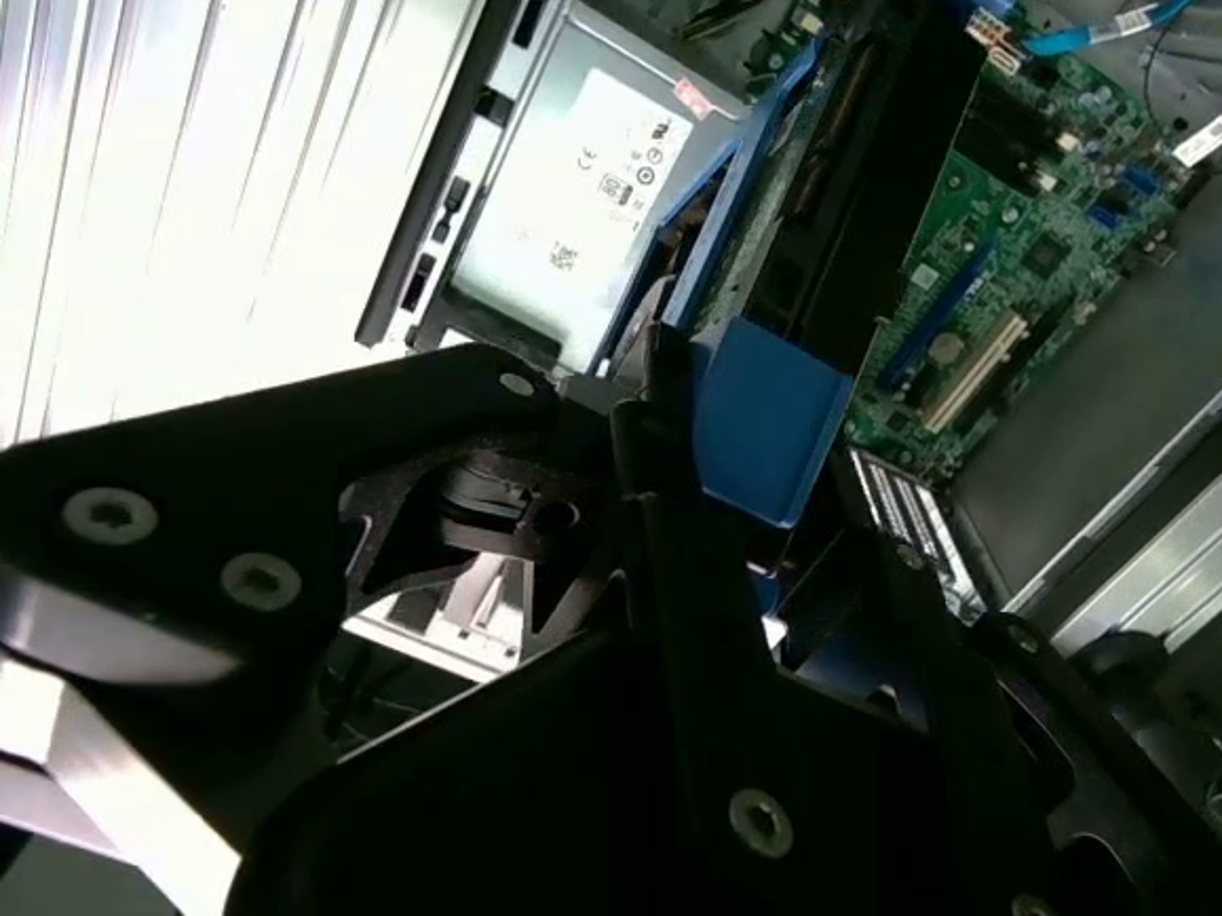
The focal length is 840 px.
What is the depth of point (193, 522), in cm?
6.9
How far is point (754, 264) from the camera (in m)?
0.140
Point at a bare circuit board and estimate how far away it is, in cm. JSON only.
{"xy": [1062, 191], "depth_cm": 45.9}
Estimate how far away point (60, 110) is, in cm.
46.1
